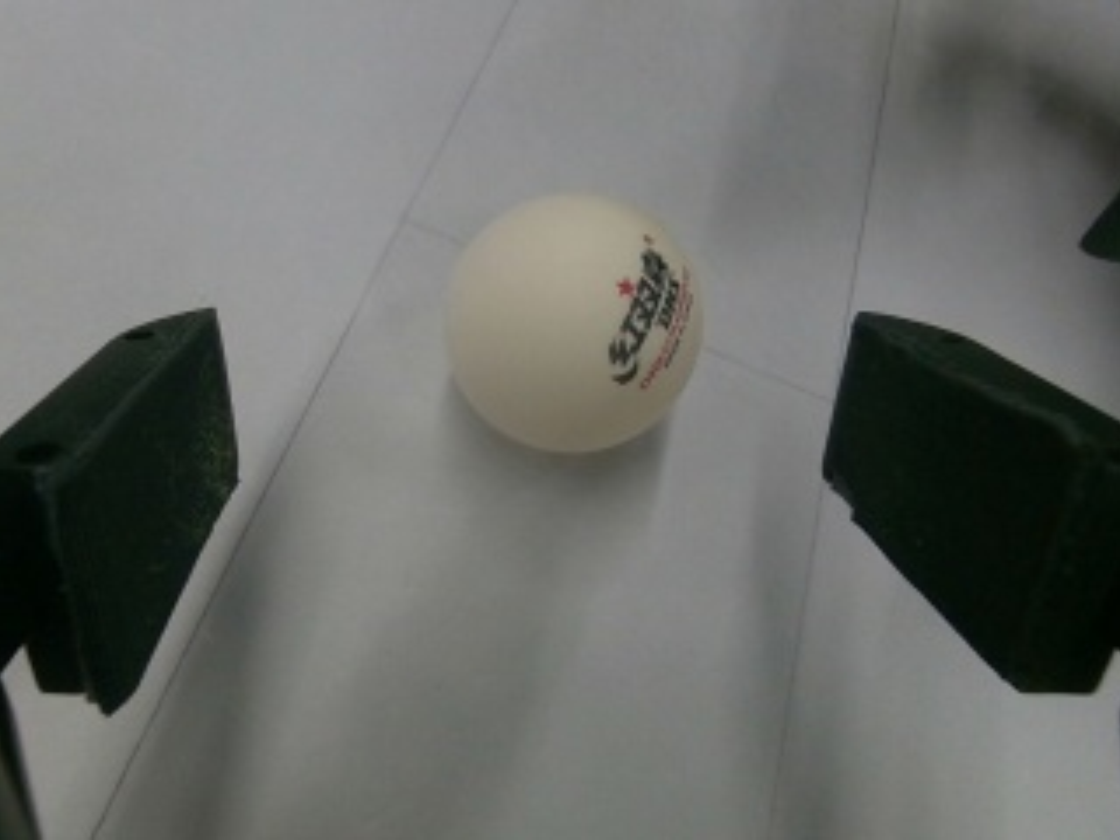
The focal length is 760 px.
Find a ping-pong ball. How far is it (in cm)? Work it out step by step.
Position in the image: (572, 306)
Edges: (449, 323), (701, 323)
Span in pixels = 701 - 449 = 252 px
Actual span ≈ 3.6 cm
Distance = focal length × actual span / span in pixels = 760 × 3.6 / 252 = 10.9 cm
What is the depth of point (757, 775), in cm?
11.9
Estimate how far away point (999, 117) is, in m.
0.20
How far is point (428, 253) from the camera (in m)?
0.14
